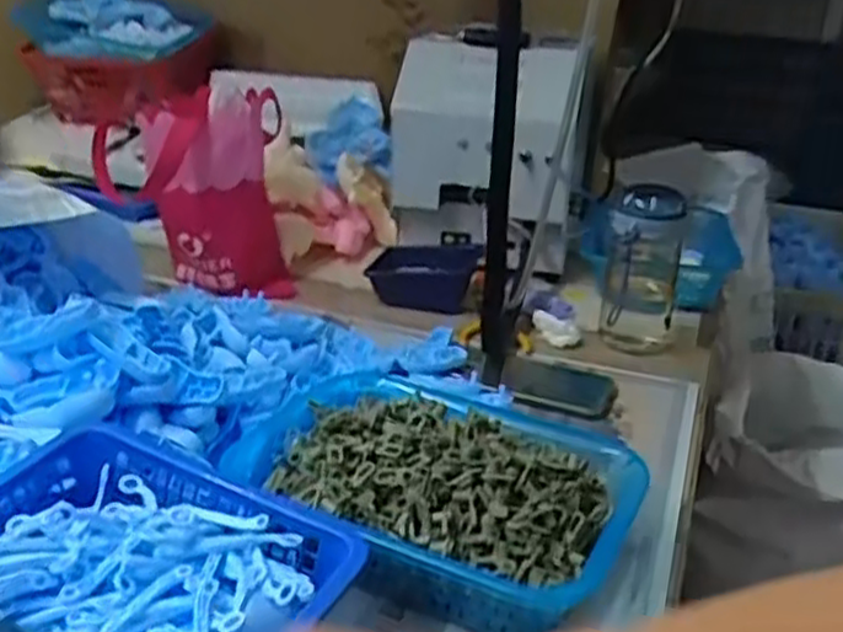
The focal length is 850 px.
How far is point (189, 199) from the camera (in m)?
0.914
